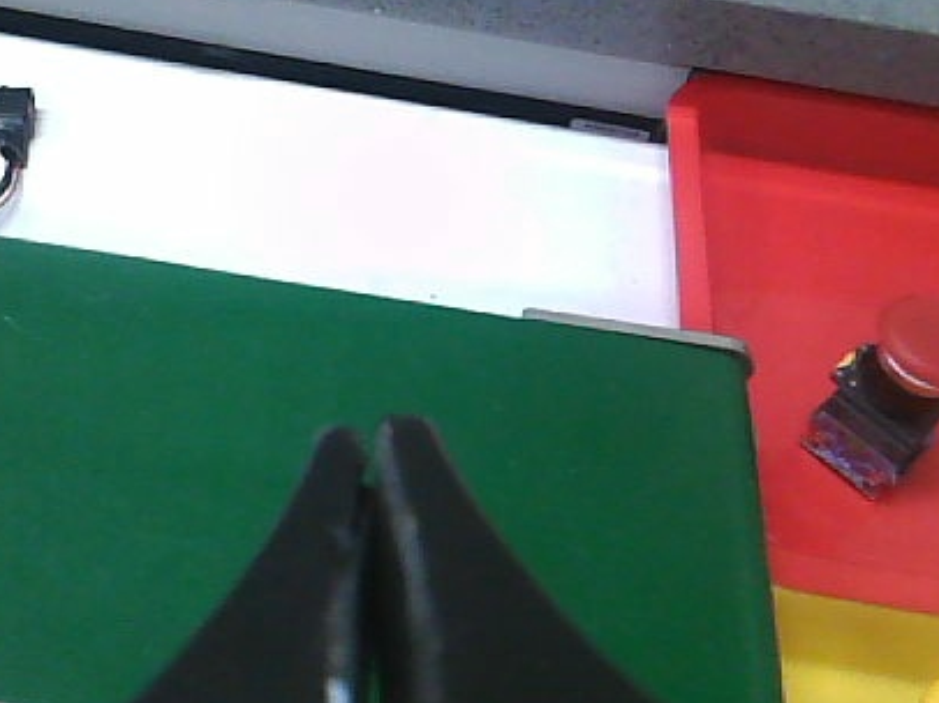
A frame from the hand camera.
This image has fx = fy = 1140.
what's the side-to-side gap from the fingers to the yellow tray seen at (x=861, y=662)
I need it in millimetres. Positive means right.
159
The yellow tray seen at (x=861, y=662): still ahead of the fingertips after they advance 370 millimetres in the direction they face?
no
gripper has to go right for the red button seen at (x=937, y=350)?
yes
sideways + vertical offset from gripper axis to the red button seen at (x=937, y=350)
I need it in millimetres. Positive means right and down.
[186, 110]
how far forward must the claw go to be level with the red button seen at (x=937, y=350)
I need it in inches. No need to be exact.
10
